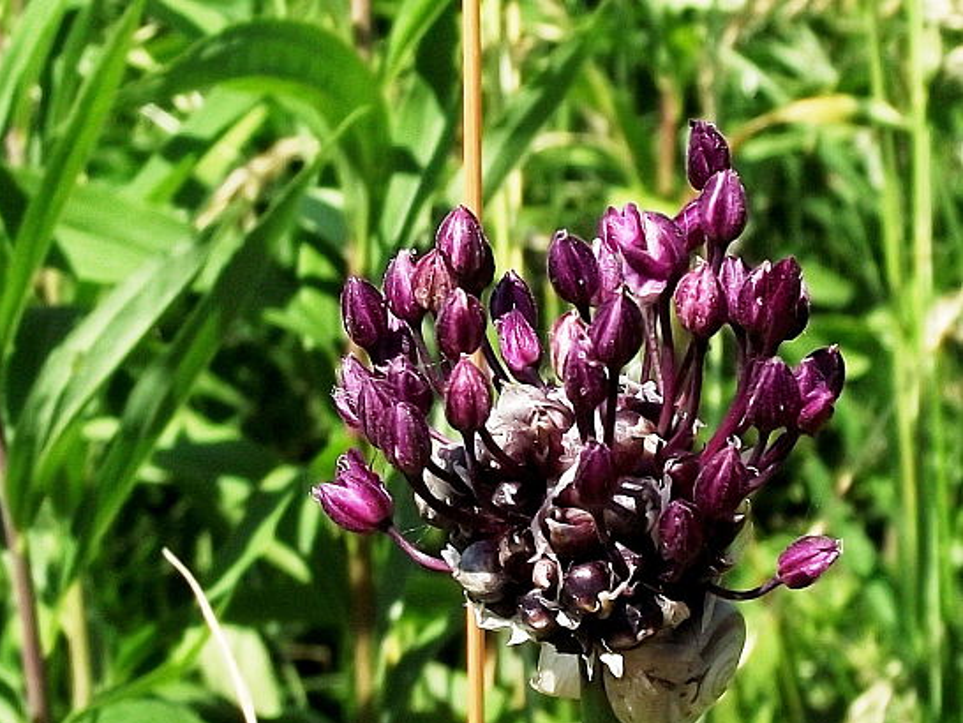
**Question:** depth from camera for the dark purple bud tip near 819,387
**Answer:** around 20.4cm

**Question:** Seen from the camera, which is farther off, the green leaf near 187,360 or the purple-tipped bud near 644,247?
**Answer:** the green leaf

